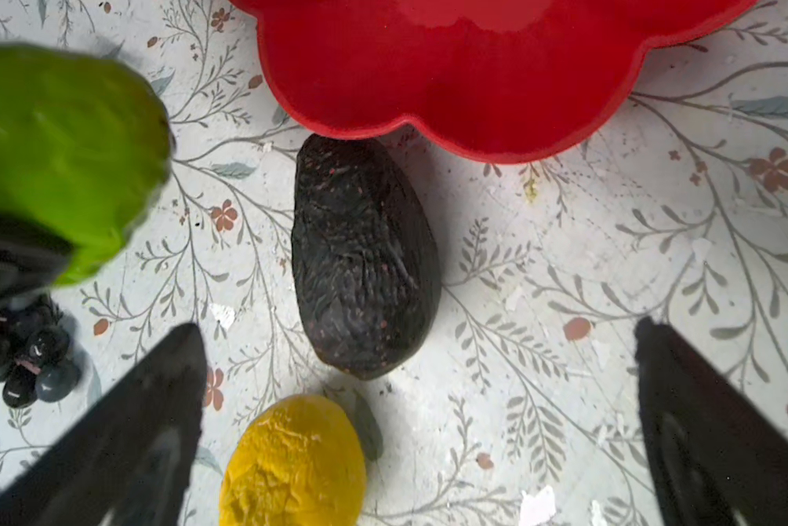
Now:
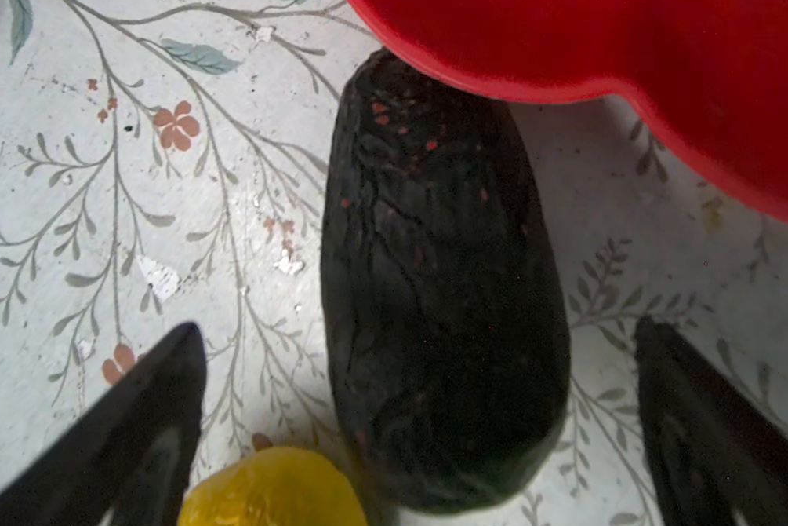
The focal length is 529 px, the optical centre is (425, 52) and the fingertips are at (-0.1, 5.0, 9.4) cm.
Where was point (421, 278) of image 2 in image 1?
[330, 238]
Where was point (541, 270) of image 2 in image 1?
[393, 222]
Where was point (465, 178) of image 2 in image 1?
[349, 183]
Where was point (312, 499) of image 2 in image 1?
[312, 409]
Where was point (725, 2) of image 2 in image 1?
[501, 62]
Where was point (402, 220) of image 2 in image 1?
[320, 211]
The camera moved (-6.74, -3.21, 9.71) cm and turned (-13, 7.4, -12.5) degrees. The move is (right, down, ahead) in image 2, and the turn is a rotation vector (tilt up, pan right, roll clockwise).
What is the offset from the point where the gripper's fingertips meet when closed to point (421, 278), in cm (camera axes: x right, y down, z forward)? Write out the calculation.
Match in image 1: (330, 238)
Lens distortion: small
Corrected for the turn = (330, 238) rotated by (13, -7.4, 12.5) degrees = (239, 84)
Parallax in y = 84 − 278 = -194 px
Pixels from centre = 84 − 52 = 32 px
Depth = (focal length × move down − pixels from centre × move ahead) / parallax = (529 × (-3.21) − 32 × 9.71) / (-194) = (-1698.09 − 310.72) / (-194) = -2008.81 / (-194) = 10.4 cm
Right of the camera ≈ -0.1 cm
Down from the camera ≈ 4.2 cm
From the fingertips = (right, down, depth) − fingertips = (-0.1, 4.2, 10.4) − (-0.1, 5.0, 9.4) = (0.0, -0.8, 1.0) cm
Between the fingers? maybe
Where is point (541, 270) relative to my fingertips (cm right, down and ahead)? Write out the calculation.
Match in image 1: (393, 222)
Lens distortion: small
Corrected for the turn = (393, 222) rotated by (13, -7.4, 12.5) degrees = (304, 81)
Parallax in x = 304 − 541 = -237 px
Pixels from centre = 304 − 425 = -121 px
Depth = (focal length × move right − pixels from centre × move ahead) / parallax = (529 × (-6.74) − (-121) × 9.71) / (-237) = (-3565.46 − (-1174.91)) / (-237) = -2390.55 / (-237) = 10.1 cm
Right of the camera ≈ 2.2 cm
Down from the camera ≈ 3.9 cm
From the fingertips = (right, down, depth) − fingertips = (2.2, 3.9, 10.1) − (-0.1, 5.0, 9.4) = (2.3, -1.1, 0.7) cm
Between the fingers? maybe
